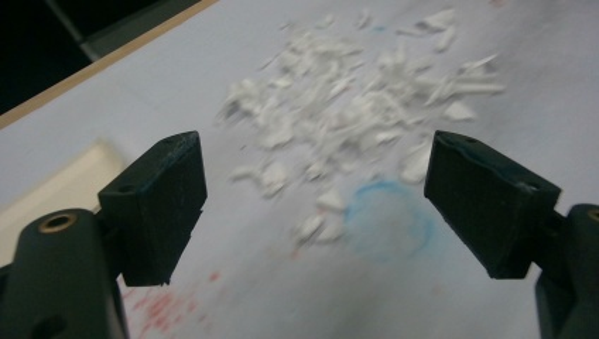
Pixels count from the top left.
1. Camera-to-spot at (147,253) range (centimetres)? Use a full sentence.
The distance from the camera to the spot at (147,253) is 7.4 centimetres.
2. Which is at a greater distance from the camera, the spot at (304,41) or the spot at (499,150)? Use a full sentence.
Looking at the spot at (304,41) and the spot at (499,150), the one further back is the spot at (304,41).
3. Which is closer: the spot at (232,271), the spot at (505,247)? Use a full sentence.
In the comparison between the spot at (232,271) and the spot at (505,247), the closer to the camera is the spot at (505,247).
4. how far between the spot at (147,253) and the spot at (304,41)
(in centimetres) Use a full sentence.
The 3D distance between the spot at (147,253) and the spot at (304,41) comes to 28.4 centimetres.
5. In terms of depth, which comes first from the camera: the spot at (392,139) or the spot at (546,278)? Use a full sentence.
Of the spot at (392,139) and the spot at (546,278), the camera is closer to the spot at (546,278).
